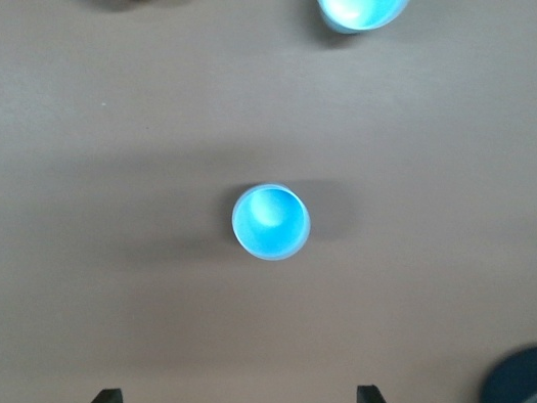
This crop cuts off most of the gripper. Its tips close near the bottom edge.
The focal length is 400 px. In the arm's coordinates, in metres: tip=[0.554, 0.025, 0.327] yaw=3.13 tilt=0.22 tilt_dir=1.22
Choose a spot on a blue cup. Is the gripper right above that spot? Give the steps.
Blue cup: pixel (271, 224)
Spot straight below the gripper: (276, 214)
Gap right in the image: about -0.006 m
Gap up in the image: about -0.012 m
Image right, in the arm's axes = (cos(yaw), sin(yaw)) = (cos(3.13), sin(3.13)) = (-1.000, 0.012)
Image up, in the arm's axes = (-sin(yaw), cos(yaw)) = (-0.012, -1.000)
Move = gap right * image right + gap up * image up = -0.006 * (-1.000, 0.012) + (-0.012) * (-0.012, -1.000) = (0.006, 0.012) m
Goal = tip + move = (0.554, 0.025) + (0.006, 0.012) = (0.560, 0.037) m
Distance to move = sqrt(0.006^2 + 0.012^2) = 0.013 m
Lined up (within 0.02 m)? 0.013 < 0.02, so yes
